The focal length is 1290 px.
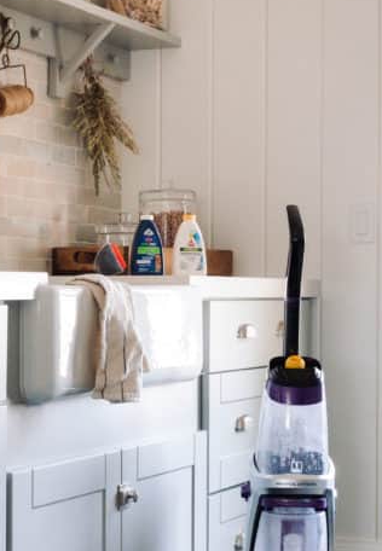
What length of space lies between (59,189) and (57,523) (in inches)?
55.7

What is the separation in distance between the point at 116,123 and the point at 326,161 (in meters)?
0.65

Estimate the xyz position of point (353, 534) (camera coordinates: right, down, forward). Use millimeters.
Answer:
(477, 761, 3790)

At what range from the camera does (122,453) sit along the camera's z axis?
283cm

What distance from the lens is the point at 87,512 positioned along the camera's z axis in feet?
8.76

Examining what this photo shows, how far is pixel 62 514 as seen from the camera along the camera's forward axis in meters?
2.58

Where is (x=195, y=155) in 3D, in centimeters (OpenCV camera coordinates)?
(1, -38, 405)

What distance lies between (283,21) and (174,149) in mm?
521

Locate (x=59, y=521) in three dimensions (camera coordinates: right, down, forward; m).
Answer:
(-0.26, 0.49, 2.57)

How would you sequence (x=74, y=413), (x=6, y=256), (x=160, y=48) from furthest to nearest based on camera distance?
(x=160, y=48), (x=6, y=256), (x=74, y=413)

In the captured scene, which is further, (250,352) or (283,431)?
(250,352)

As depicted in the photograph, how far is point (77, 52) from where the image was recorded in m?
3.72

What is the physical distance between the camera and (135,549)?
2865 mm

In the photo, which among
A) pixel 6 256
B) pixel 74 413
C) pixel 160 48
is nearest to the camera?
pixel 74 413

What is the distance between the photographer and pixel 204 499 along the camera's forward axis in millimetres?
3228

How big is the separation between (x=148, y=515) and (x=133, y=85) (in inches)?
65.7

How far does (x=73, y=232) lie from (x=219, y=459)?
0.89 metres

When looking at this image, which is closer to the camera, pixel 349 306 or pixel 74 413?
pixel 74 413

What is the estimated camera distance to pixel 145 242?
3.40 m

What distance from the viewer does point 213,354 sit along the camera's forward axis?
3.30 meters

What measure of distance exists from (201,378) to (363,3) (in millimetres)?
1297

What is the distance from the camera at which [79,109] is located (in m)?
3.83

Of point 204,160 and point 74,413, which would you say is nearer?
point 74,413
